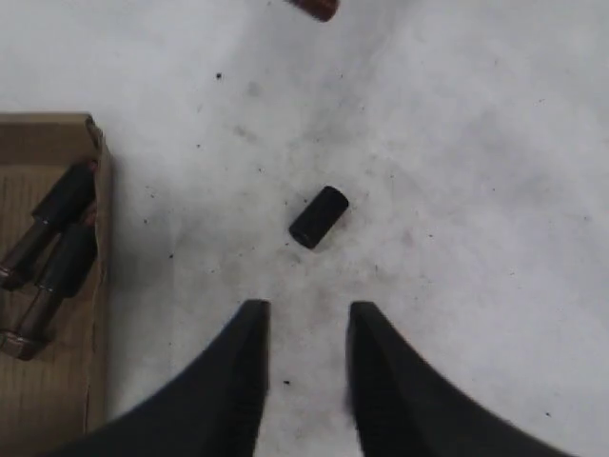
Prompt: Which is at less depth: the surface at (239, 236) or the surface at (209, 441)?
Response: surface at (209, 441)

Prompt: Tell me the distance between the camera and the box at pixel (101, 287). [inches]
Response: 8.2

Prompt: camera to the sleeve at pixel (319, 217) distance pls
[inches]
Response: 9.0

